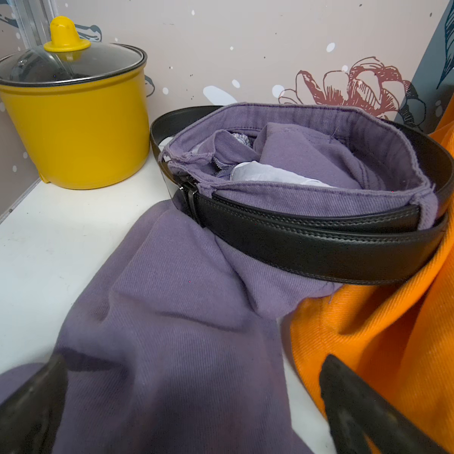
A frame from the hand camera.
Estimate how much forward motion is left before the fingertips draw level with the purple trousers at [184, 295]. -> 7.6 cm from the fingertips.
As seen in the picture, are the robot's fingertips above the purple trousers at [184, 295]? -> No.
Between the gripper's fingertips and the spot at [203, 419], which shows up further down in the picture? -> In the picture, the spot at [203, 419] appears further down.
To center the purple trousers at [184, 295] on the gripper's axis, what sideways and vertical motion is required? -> Go 0.5 cm to the left and 3.6 cm down.
